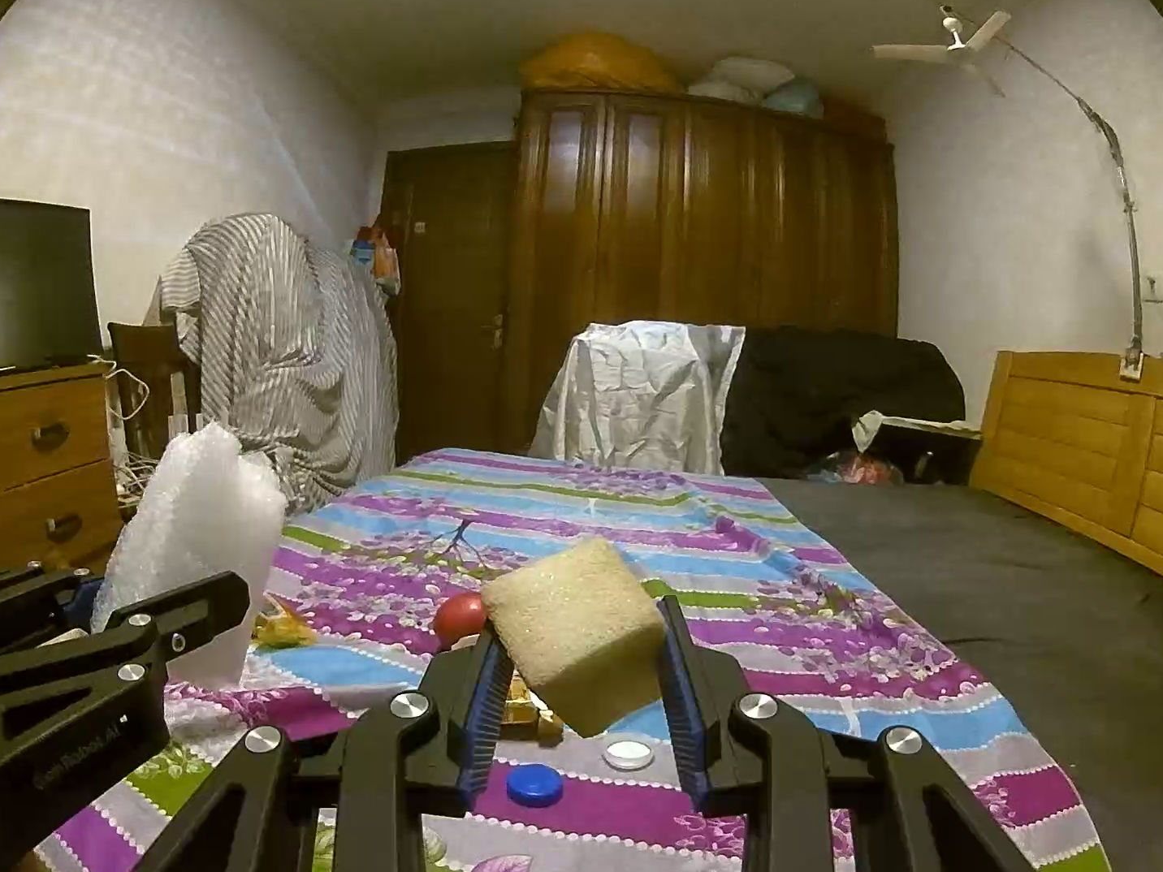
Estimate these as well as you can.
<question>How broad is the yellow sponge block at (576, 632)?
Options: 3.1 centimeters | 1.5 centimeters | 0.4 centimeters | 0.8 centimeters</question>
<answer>3.1 centimeters</answer>
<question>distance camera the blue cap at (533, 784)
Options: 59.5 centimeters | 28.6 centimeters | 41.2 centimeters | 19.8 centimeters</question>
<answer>28.6 centimeters</answer>
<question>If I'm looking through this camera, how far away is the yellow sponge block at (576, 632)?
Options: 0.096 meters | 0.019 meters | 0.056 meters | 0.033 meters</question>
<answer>0.096 meters</answer>
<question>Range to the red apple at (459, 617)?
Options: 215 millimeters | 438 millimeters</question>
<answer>438 millimeters</answer>
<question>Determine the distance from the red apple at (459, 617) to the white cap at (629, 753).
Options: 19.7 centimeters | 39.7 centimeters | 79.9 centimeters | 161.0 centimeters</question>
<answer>19.7 centimeters</answer>
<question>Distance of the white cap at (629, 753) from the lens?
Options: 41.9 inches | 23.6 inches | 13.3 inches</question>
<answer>13.3 inches</answer>
